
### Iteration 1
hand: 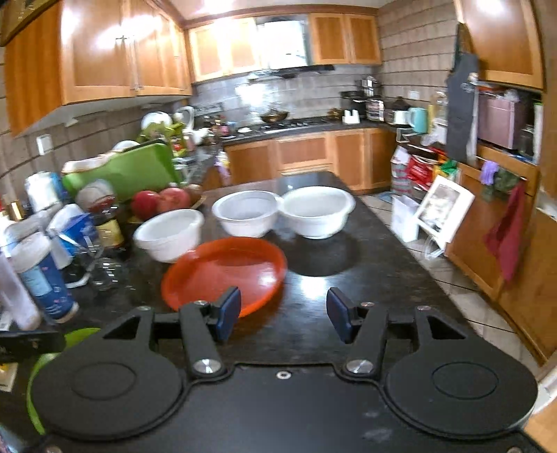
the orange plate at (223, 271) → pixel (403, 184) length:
237 cm
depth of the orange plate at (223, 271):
40 cm
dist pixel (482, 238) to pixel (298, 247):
145 cm

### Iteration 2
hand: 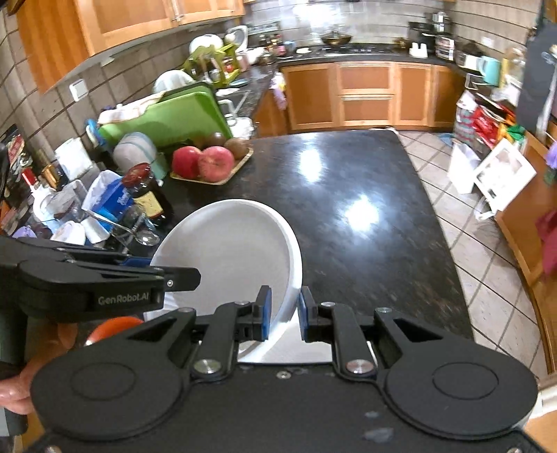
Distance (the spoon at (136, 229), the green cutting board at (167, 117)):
37 cm
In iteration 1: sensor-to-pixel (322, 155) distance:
267 cm
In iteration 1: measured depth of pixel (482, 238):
127 cm
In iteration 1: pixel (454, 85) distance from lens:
110 cm
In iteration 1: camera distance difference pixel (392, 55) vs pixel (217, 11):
35 cm
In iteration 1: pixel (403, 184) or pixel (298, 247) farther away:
pixel (403, 184)
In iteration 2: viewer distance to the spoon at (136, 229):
45 cm
